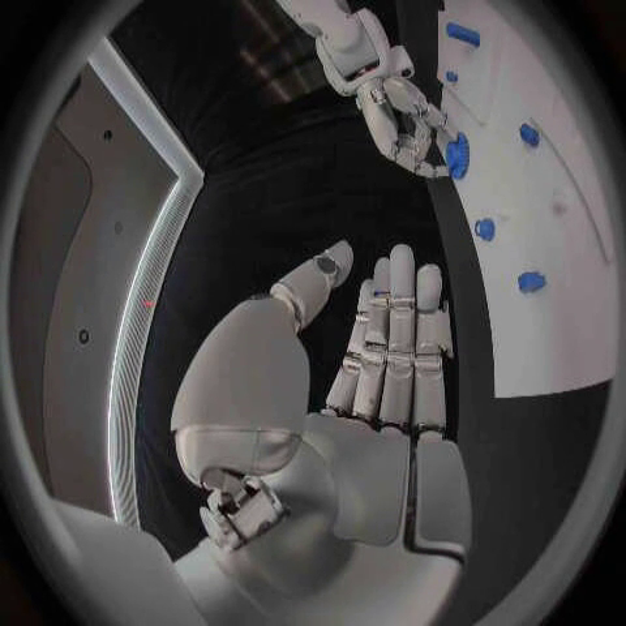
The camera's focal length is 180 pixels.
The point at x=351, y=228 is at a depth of 68 centimetres.
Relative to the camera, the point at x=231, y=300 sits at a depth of 77 centimetres.
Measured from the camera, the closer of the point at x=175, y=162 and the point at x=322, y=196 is the point at x=322, y=196.
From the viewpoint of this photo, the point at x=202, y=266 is 91 centimetres away.
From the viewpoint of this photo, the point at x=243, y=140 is 109 centimetres away.
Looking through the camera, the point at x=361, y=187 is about 73 centimetres away.
